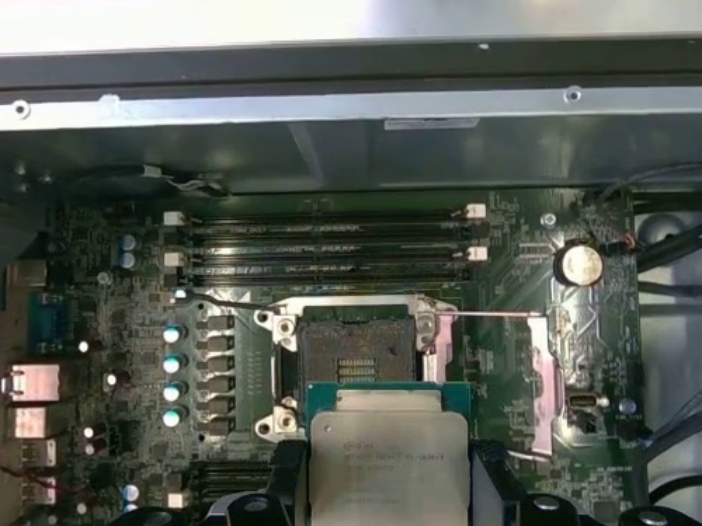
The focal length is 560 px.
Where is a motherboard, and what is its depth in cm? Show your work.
Location: (190, 319)
Edges: (23, 362), (640, 356)
Apparent span = √((640 - 23)² + (362 - 356)²) = 617 px
Physical span ≈ 29.9 cm
Distance = focal length · physical span / apparent span = 560 · 29.9 / 617 = 27.1 cm
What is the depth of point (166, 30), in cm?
31.0
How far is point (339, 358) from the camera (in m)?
0.278
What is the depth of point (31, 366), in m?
0.254
